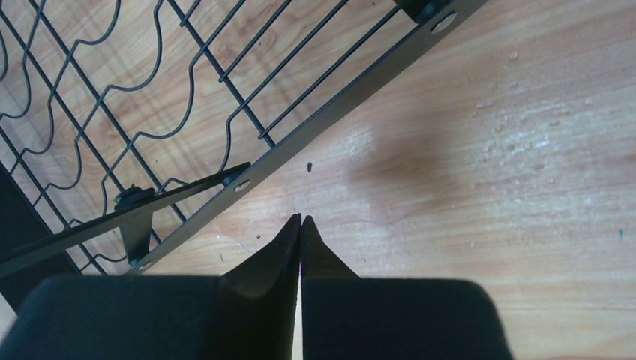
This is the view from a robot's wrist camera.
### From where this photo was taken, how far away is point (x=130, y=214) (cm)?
15.0 cm.

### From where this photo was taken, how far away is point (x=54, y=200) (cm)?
31.9 cm.

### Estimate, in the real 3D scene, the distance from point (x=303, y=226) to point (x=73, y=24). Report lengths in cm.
24.3 cm.

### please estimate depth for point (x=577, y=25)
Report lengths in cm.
12.0 cm.

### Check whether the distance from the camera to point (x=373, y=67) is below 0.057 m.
No.

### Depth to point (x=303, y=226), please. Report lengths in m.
0.127 m.

